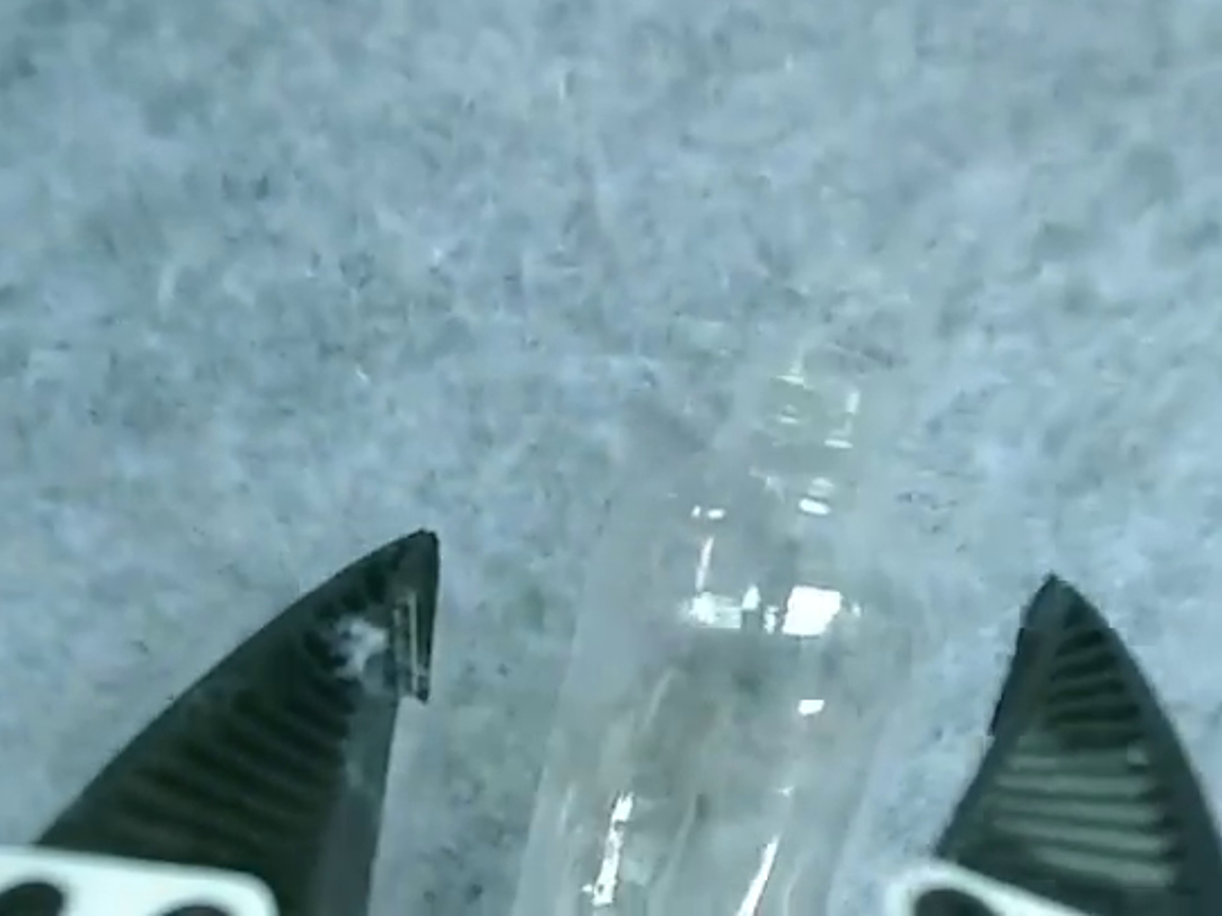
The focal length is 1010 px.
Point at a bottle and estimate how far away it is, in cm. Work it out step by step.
Position in the image: (737, 669)
Edges: (584, 610), (902, 682)
Span in the image = √((902 - 584)² + (682 - 610)²) = 326 px
True span ≈ 4.8 cm
Depth = focal length · true span / span in the image = 1010 · 4.8 / 326 = 14.9 cm
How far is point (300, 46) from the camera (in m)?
0.122
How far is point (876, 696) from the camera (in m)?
0.151
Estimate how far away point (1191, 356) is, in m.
0.133
